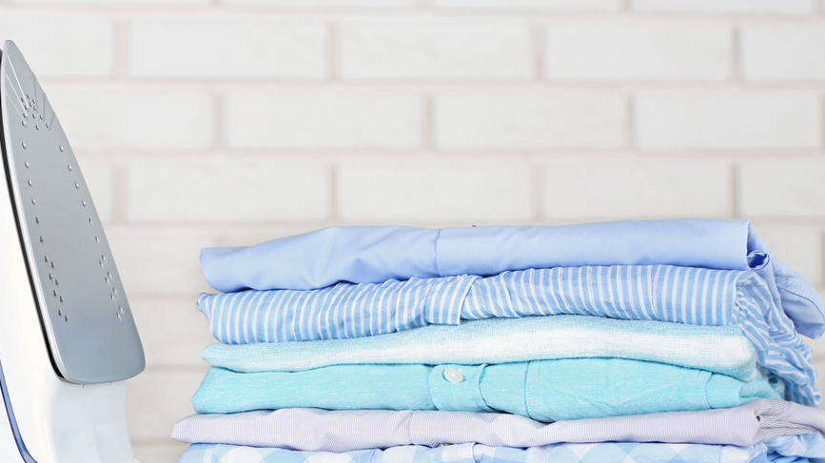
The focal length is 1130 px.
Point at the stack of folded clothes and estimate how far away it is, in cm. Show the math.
Location: (508, 367)
Edge pixels: (206, 377), (810, 356)
Span in the image = sqrt((810 - 206)**2 + (377 - 356)**2) = 604 px
True span ~ 36.7 cm
Depth = focal length * true span / span in the image = 1130 * 36.7 / 604 = 68.7 cm
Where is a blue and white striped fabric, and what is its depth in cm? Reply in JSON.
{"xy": [485, 461], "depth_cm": 66.8}
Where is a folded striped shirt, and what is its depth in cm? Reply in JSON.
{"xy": [501, 427], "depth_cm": 66.5}
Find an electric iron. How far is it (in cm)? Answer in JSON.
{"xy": [5, 310], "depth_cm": 67.0}
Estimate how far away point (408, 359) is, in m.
0.702
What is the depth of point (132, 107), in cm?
94.0
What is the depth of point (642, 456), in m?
0.644
